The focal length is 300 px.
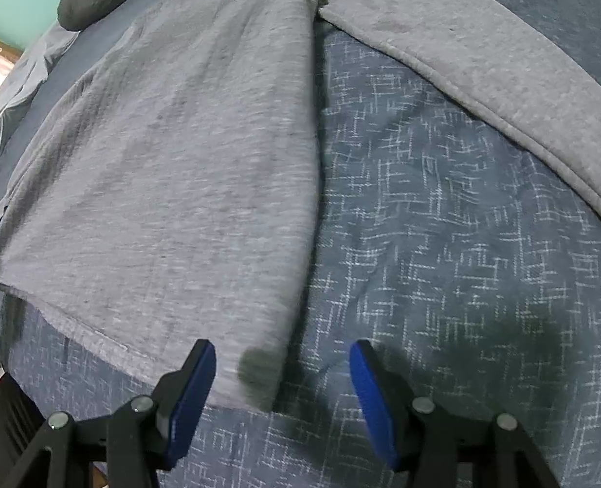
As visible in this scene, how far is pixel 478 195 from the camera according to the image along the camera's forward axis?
0.146m

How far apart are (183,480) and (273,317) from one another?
0.425ft

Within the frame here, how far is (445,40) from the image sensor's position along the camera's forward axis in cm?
17.8

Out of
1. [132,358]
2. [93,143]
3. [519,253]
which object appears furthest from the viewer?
[93,143]

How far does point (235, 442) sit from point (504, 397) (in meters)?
0.144

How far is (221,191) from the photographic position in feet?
0.615

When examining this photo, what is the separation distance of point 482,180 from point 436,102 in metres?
0.069

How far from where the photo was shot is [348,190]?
0.175m

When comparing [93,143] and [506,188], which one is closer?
[506,188]

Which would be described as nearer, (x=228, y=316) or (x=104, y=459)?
(x=104, y=459)

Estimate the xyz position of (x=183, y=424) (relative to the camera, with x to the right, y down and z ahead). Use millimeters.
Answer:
(-33, 51, 69)

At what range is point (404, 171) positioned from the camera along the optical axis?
166 mm

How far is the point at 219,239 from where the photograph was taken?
0.178 meters

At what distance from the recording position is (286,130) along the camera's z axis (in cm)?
18.5

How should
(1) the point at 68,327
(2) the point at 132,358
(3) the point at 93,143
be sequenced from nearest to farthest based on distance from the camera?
1. (2) the point at 132,358
2. (1) the point at 68,327
3. (3) the point at 93,143

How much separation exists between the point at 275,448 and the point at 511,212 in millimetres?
180

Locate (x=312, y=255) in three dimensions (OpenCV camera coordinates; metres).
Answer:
(0.006, 0.006, 0.164)

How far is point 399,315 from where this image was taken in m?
0.137

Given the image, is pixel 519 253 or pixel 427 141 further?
pixel 427 141

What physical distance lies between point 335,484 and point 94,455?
11.5 centimetres

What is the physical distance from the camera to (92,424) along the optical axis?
6.0 centimetres

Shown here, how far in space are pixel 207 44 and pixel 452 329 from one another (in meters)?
0.327

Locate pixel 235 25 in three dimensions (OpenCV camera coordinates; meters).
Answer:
(-0.063, -0.233, 0.248)
